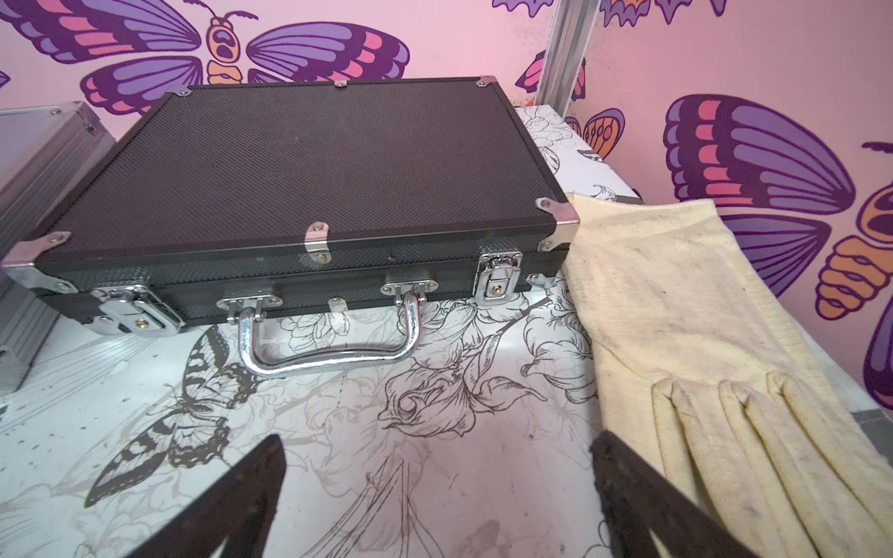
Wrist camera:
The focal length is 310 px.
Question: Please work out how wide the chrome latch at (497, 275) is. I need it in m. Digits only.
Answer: 0.027

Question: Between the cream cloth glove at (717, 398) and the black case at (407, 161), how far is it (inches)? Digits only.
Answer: 8.5

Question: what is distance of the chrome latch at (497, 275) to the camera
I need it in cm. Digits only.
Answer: 19.0

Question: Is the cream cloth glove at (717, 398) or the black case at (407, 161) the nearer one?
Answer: cream cloth glove

